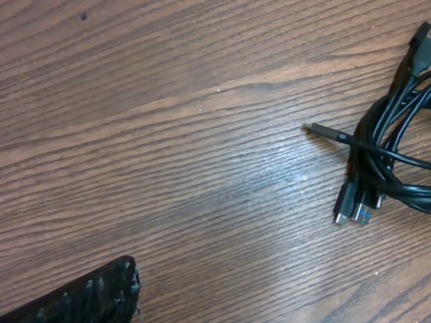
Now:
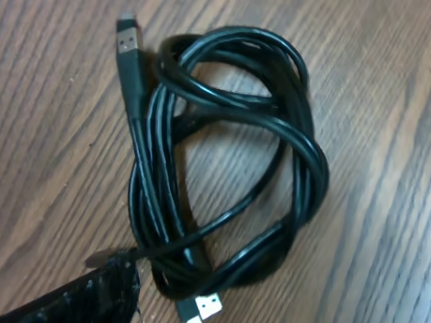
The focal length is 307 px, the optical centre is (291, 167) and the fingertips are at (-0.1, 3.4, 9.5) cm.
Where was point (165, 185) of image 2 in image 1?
[403, 123]
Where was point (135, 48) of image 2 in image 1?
out of view
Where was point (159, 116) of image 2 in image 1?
out of view
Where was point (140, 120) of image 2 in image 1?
[414, 78]
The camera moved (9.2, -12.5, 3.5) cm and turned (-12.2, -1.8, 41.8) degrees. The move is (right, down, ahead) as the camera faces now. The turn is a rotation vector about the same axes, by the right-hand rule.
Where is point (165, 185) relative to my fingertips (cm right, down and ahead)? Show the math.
Same point in image 1: (403, 123)
Lens distortion: small
With the camera's turn undone = (403, 123) rotated by (12.2, 1.8, -41.8) degrees = (335, -17)
Shift in y = -17 - 185 = -202 px
Pixels from centre = -17 - 167 = -184 px
Depth = (focal length × move down - pixels from centre × move ahead) / shift = (307 × (-12.5) - (-184) × 3.5) / (-202) = (-3837.5 - (-644)) / (-202) = -3193.5 / (-202) = 15.8 cm
Right of the camera = (x - centre x) × depth / focal length = (165 - 291) × 15.8 / 307 = -6.5 cm
Down from the camera = (y - centre y) × depth / focal length = (185 - 167) × 15.8 / 307 = 0.9 cm
From the fingertips = (right, down, depth) - fingertips = (-6.5, 0.9, 15.8) - (-0.1, 3.4, 9.5) = (-6.4, -2.5, 6.3) cm
If I closed now, would that point be between the fingertips? no
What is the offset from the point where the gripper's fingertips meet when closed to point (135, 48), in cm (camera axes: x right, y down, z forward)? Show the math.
Same point in image 1: out of view, so can't triangulate
Depth by eye ≈ 15.9 cm
Right of the camera ≈ -8.2 cm
Down from the camera ≈ -6.3 cm
From the fingertips = (right, down, depth) - fingertips = (-8.2, -6.3, 15.9) - (-0.1, 3.4, 9.5) = (-8.1, -9.7, 6.4) cm
If I closed now, would that point be between the fingertips? no
